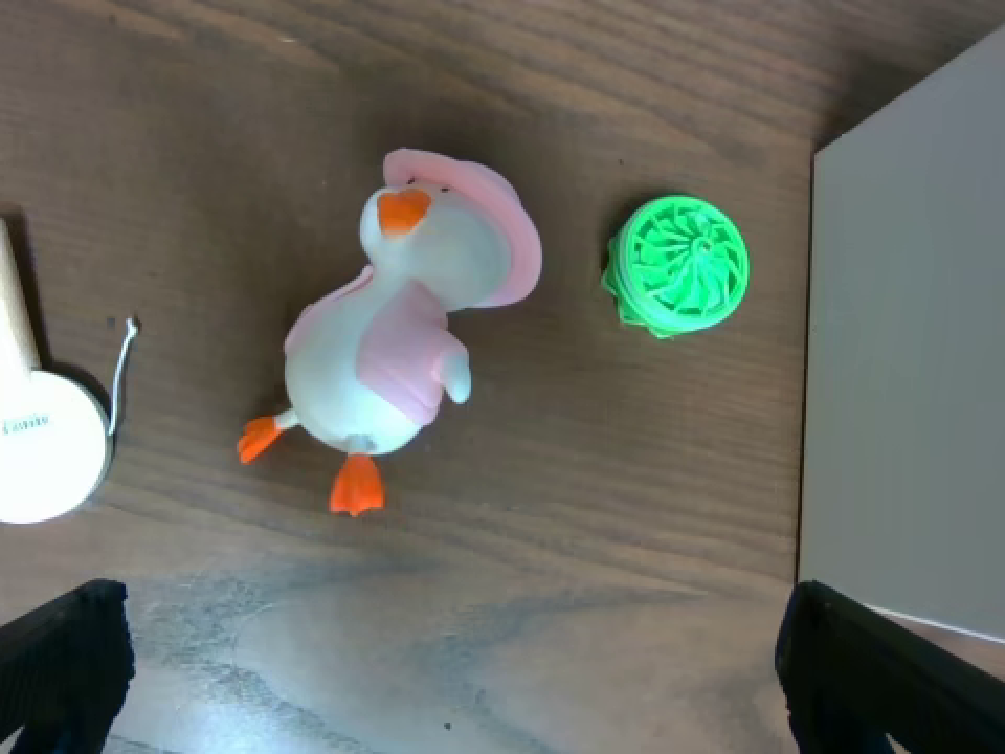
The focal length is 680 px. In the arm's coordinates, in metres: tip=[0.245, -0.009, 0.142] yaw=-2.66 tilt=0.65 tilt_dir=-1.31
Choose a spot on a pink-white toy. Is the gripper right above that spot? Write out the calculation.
Pink-white toy: at (377, 359)
Where the gripper would land: (372, 543)
Offset right in the image ≈ -0.003 m
Offset up in the image ≈ 0.058 m
Image right, in the arm's axes = (cos(yaw), sin(yaw)) = (cos(-2.66), sin(-2.66)) = (-0.886, -0.463)
Image up, in the arm's axes = (-sin(yaw), cos(yaw)) = (0.463, -0.886)
Move = offset right × image right + offset up × image up = -0.003 × (-0.886, -0.463) + 0.058 × (0.463, -0.886) = (0.030, -0.050) m
Target = tip + move = (0.245, -0.009) + (0.030, -0.050) = (0.275, -0.059) m
Length of the move = √(0.030² + (-0.050)²) = 0.058 m
Lined up (within 0.02 m)? 0.058 ≥ 0.02, so no
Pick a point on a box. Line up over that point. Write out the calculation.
Box: at (953, 516)
Where the gripper would land: (372, 543)
Offset right in the image ≈ 0.165 m
Offset up in the image ≈ 0.012 m
Image right, in the arm's axes = (cos(yaw), sin(yaw)) = (cos(-2.66), sin(-2.66)) = (-0.886, -0.463)
Image up, in the arm's axes = (-sin(yaw), cos(yaw)) = (0.463, -0.886)
Move = offset right × image right + offset up × image up = 0.165 × (-0.886, -0.463) + 0.012 × (0.463, -0.886) = (-0.141, -0.087) m
Target = tip + move = (0.245, -0.009) + (-0.141, -0.087) = (0.104, -0.096) m
Length of the move = √((-0.141)² + (-0.087)²) = 0.166 m
Already lined up (within 0.02 m)? 0.166 ≥ 0.02, so no
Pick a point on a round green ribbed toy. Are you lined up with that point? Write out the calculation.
Round green ribbed toy: at (675, 279)
Where the gripper would land: (372, 543)
Offset right in the image ≈ 0.107 m
Offset up in the image ≈ 0.096 m
Image right, in the arm's axes = (cos(yaw), sin(yaw)) = (cos(-2.66), sin(-2.66)) = (-0.886, -0.463)
Image up, in the arm's axes = (-sin(yaw), cos(yaw)) = (0.463, -0.886)
Move = offset right × image right + offset up × image up = 0.107 × (-0.886, -0.463) + 0.096 × (0.463, -0.886) = (-0.050, -0.135) m
Target = tip + move = (0.245, -0.009) + (-0.050, -0.135) = (0.195, -0.144) m
Length of the move = √((-0.050)² + (-0.135)²) = 0.144 m
Lined up (within 0.02 m)? 0.144 ≥ 0.02, so no
